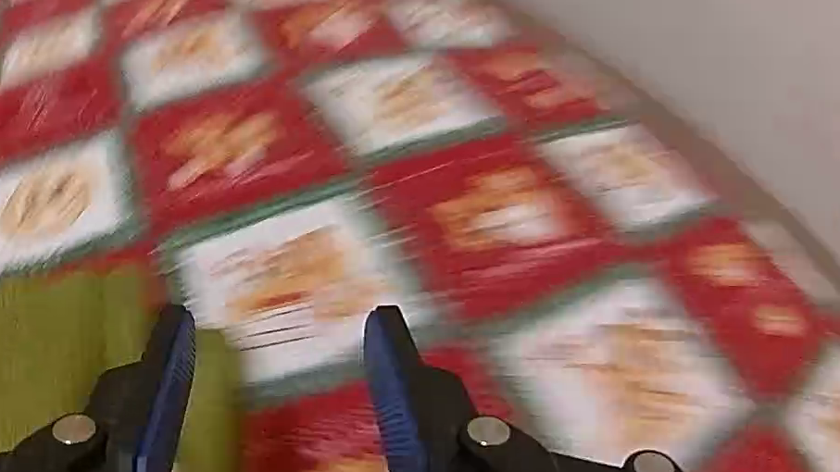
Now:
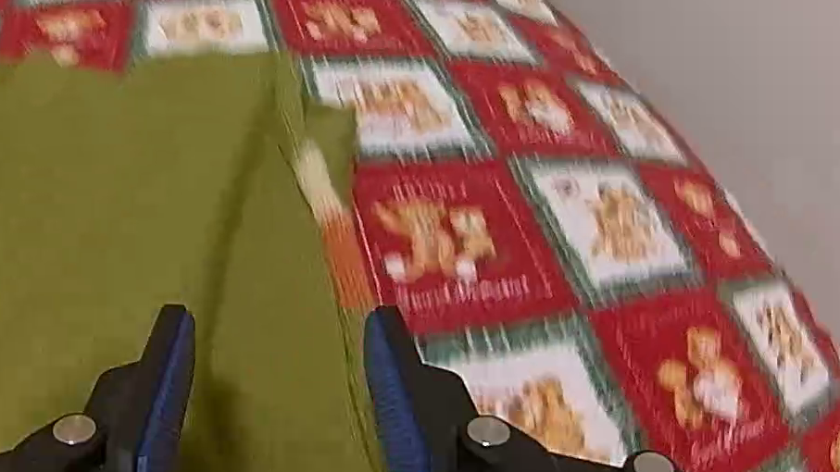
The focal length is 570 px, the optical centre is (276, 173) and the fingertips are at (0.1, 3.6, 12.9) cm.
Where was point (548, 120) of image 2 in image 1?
[510, 229]
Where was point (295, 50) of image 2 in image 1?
[157, 217]
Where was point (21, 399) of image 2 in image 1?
out of view
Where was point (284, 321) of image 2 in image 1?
out of view
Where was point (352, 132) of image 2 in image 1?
[231, 360]
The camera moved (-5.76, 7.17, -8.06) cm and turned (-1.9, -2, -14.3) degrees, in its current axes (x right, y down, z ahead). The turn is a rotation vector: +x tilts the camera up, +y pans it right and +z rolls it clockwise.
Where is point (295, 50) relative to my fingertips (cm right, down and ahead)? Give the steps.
In image 1: (157, 217)
Lens distortion: small
With the camera's turn undone = (157, 217) rotated by (1.9, 2, 14.3) degrees = (173, 170)
Disparity in x = 173 − 295 = -122 px
Pixels from centre = 173 − 276 = -103 px
Depth = (focal length × move right − pixels from centre × move ahead) ÷ disparity = (570 × (-5.76) − (-103) × (-8.06)) ÷ (-122) = (-3283.2 − 830.18) ÷ (-122) = -4113.38 ÷ (-122) = 33.7 cm
Right of the camera = (x − centre x) × depth ÷ focal length = (295 − 276) × 33.7 ÷ 570 = 1.1 cm
Down from the camera = (y − centre y) × depth ÷ focal length = (50 − 173) × 33.7 ÷ 570 = -7.3 cm
From the fingertips = (right, down, depth) − fingertips = (1.1, -7.3, 33.7) − (0.1, 3.6, 12.9) = (1.0, -10.9, 20.8) cm
Between the fingers? no
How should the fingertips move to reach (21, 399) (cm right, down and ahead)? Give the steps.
In image 1: out of view, so can't triangulate
Depth ≈ 15.1 cm
Right of the camera ≈ -7.7 cm
Down from the camera ≈ 6.9 cm
From the fingertips = (right, down, depth) − fingertips = (-7.7, 6.9, 15.1) − (0.1, 3.6, 12.9) = (-7.8, 3.3, 2.2) cm
Between the fingers? no
